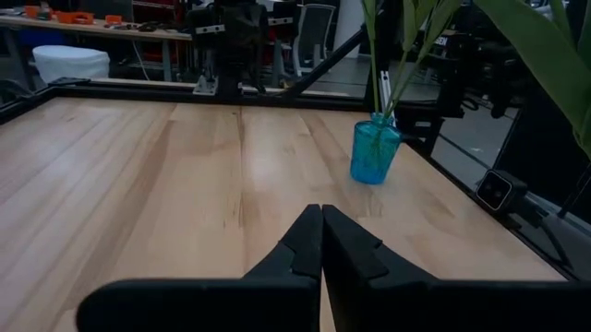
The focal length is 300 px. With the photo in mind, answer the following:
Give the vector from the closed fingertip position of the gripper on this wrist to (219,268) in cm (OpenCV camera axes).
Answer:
(-8.4, 7.6, 17.3)

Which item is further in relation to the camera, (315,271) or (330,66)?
(330,66)

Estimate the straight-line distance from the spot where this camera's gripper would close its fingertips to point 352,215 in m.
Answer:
0.281

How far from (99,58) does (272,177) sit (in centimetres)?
241.9

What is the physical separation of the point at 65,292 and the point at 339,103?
0.670m

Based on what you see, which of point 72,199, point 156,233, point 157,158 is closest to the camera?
point 156,233

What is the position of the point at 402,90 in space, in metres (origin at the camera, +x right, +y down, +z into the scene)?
(0.142, -0.106, 0.404)

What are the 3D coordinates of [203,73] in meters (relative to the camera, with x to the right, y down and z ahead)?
(-0.247, -0.252, 0.785)

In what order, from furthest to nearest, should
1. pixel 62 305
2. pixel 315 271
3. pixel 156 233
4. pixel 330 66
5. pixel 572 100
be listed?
pixel 330 66, pixel 156 233, pixel 62 305, pixel 572 100, pixel 315 271

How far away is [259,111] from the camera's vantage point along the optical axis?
27.64 inches

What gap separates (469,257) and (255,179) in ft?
0.940

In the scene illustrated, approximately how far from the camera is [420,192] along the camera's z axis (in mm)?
451

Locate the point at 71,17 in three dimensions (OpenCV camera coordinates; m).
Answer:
(-1.855, -1.248, 2.430)

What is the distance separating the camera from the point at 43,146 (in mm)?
450

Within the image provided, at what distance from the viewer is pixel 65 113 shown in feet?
1.853

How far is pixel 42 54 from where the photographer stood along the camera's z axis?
2.097m

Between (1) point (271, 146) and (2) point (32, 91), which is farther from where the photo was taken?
(2) point (32, 91)

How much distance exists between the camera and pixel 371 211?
39.2cm

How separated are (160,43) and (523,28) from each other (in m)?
3.560

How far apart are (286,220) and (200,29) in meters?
0.358

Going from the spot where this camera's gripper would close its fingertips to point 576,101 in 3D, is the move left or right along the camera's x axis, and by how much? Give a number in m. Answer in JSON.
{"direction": "right", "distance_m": 0.123}

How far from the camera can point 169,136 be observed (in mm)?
525

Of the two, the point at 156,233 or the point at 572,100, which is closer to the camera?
the point at 572,100

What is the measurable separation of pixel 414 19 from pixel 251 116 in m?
0.418

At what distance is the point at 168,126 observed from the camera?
56.6cm

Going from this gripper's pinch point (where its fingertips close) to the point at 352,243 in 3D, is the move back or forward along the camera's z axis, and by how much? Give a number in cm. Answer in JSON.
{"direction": "back", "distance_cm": 3.5}

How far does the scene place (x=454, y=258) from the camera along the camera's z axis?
331 mm
